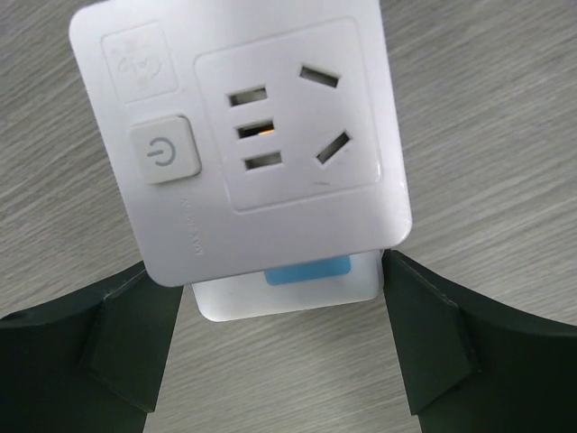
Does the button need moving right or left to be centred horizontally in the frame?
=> Right
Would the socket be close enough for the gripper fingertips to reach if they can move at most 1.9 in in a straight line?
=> No
